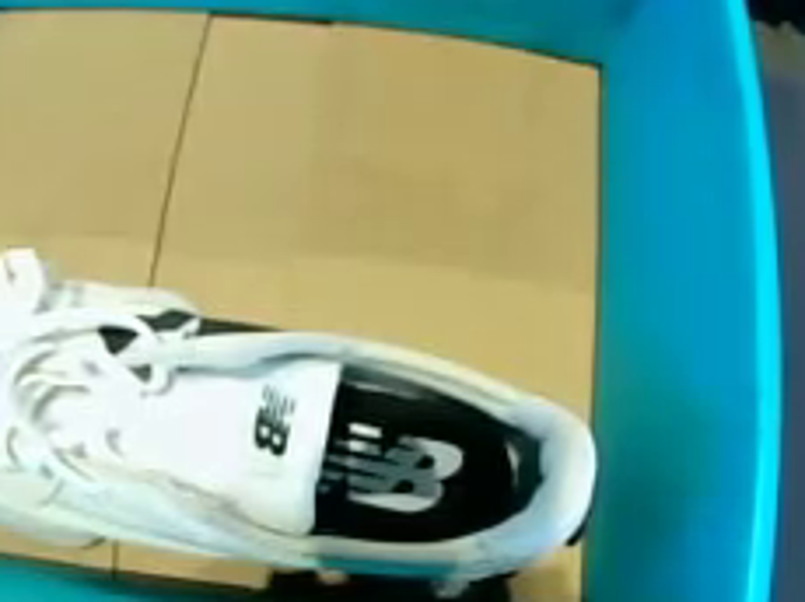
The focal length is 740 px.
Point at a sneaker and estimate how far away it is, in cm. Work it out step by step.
Position in the image: (71, 411)
Edge pixels: (197, 551), (253, 330)
Apparent span = sqrt((253 - 197)^2 + (551 - 330)^2) = 228 px
Real span: about 7.0 cm
Depth = focal length * real span / apparent span = 740 * 7.0 / 228 = 22.7 cm
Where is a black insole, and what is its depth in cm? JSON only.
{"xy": [421, 470], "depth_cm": 27.5}
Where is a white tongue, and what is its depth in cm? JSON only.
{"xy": [229, 435], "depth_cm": 21.7}
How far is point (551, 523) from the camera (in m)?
0.211
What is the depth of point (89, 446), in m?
0.222
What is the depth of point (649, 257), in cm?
29.4
